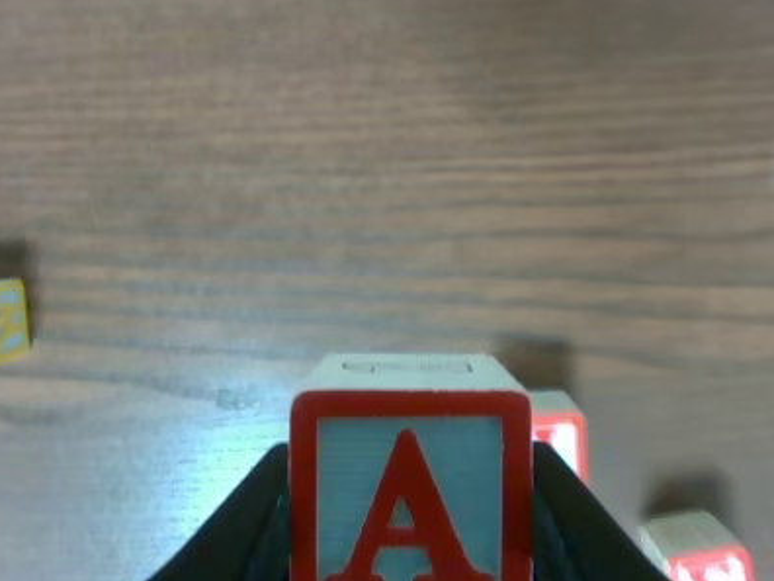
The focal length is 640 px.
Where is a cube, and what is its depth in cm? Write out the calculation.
Position in the image: (411, 446)
Opposite edges: (292, 479), (530, 479)
Span in the image = 530 - 292 = 238 px
Physical span ≈ 2.9 cm
Depth = focal length × physical span / span in the image = 640 × 2.9 / 238 = 7.8 cm
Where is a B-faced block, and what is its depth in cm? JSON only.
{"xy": [559, 425], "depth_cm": 23.0}
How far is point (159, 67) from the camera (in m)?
0.25
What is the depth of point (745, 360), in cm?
25.8
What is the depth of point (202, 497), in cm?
26.3
